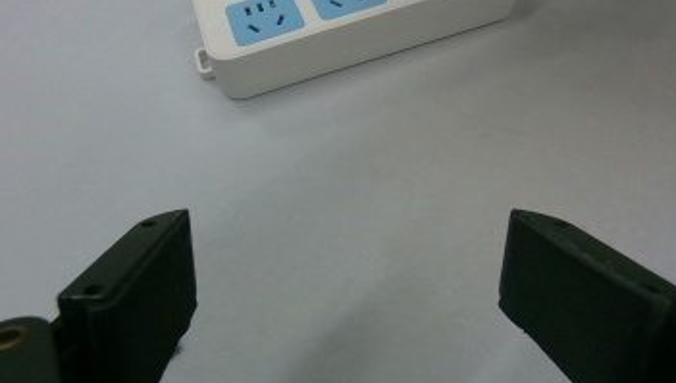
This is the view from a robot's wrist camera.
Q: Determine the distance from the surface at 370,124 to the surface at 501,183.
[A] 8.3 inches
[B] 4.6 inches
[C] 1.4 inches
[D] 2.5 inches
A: D
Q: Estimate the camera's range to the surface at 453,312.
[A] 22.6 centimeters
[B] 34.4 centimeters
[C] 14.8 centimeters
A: C
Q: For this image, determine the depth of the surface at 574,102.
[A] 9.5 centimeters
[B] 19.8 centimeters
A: B
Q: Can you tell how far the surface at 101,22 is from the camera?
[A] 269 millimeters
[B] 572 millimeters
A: A
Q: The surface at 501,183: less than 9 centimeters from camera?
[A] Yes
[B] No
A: B
